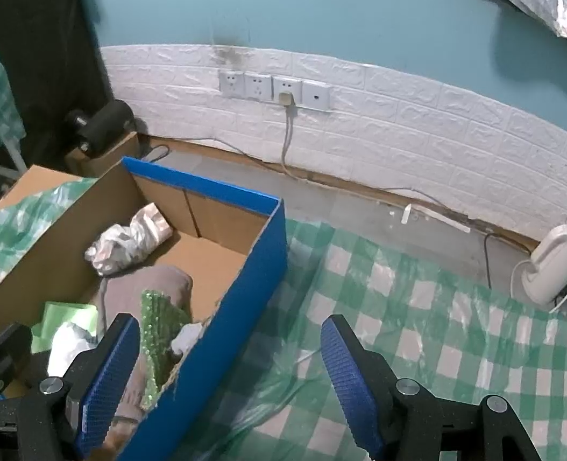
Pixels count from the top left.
Question: What's the camera's distance to the spot at (513, 223)? A rough figure will do.
Answer: 87 centimeters

Question: How far off is the spot at (382, 155) from whoever took this picture? A rough figure will do.
Answer: 91 centimeters

Question: Tell me: the spot at (444, 376) or the spot at (468, 104), which is nearer the camera?
Answer: the spot at (444, 376)

Question: The spot at (6, 88) is how far from the camera? A rough figure will do.
Answer: 55 centimeters

Question: i need the depth for the spot at (402, 372)
A rough figure will do.
Answer: 32 centimeters

Question: For this image, determine the depth of the spot at (55, 204). A rough figure will do.
Answer: 46 centimeters

